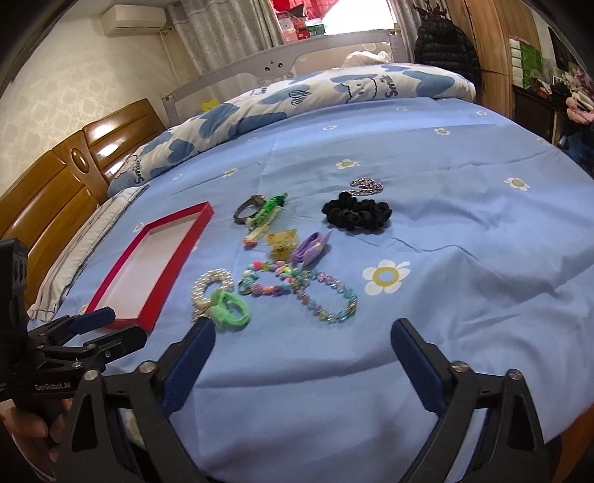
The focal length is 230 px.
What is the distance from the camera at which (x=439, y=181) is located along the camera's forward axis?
302 millimetres

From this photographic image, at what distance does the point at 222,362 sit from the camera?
0.18 m

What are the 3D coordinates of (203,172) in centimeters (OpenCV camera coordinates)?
(-32.6, -27.3, 67.4)

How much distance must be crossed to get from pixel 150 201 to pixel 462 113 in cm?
116.6

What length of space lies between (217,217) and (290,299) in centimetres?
26.8

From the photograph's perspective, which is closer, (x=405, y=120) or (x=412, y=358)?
(x=412, y=358)

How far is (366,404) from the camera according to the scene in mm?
131

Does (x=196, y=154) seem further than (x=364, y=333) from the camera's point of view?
Yes

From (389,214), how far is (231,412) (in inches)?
10.37

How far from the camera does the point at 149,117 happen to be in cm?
128.3

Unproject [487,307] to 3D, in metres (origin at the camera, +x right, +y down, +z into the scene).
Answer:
(0.163, 0.046, 0.148)

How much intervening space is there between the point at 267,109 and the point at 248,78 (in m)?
0.85

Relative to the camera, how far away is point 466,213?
234mm

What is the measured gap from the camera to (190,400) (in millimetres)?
159

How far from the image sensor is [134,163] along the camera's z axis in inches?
34.99

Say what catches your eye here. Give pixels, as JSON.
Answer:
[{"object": "bead necklace", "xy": [326, 297]}, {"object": "wooden headboard", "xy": [55, 186]}]

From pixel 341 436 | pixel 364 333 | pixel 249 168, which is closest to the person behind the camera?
pixel 341 436

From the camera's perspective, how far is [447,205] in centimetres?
25.5
